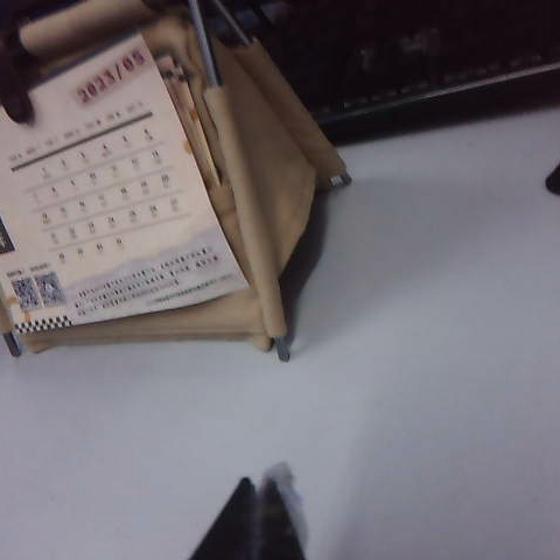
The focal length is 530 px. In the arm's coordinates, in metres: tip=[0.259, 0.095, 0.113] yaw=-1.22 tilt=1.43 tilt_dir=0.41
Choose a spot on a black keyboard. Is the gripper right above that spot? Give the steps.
Black keyboard: pixel (440, 60)
Going straight down, the gripper lands: below the image
Offset right in the image ~ 0.070 m
Offset up in the image ~ 0.282 m
Image right, in the arm's axes = (cos(yaw), sin(yaw)) = (cos(-1.22), sin(-1.22)) = (0.344, -0.939)
Image up, in the arm's axes = (-sin(yaw), cos(yaw)) = (0.939, 0.344)
Move = offset right * image right + offset up * image up = 0.070 * (0.344, -0.939) + 0.282 * (0.939, 0.344) = (0.289, 0.031) m
Goal = tip + move = (0.259, 0.095) + (0.289, 0.031) = (0.548, 0.126) m
Length of the move = sqrt(0.289**2 + 0.031**2) = 0.291 m
Lined up (within 0.02 m)? 0.291 >= 0.02, so no
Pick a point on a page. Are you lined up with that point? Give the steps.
Page: pixel (103, 198)
Going straight down, the gripper lands: below the image
Offset right in the image ~ -0.100 m
Offset up in the image ~ 0.163 m
Image right, in the arm's axes = (cos(yaw), sin(yaw)) = (cos(-1.22), sin(-1.22)) = (0.344, -0.939)
Image up, in the arm's axes = (-sin(yaw), cos(yaw)) = (0.939, 0.344)
Move = offset right * image right + offset up * image up = -0.100 * (0.344, -0.939) + 0.163 * (0.939, 0.344) = (0.119, 0.150) m
Goal = tip + move = (0.259, 0.095) + (0.119, 0.150) = (0.378, 0.245) m
Length of the move = sqrt(0.119**2 + 0.150**2) = 0.191 m
Lined up (within 0.02 m)? 0.191 >= 0.02, so no
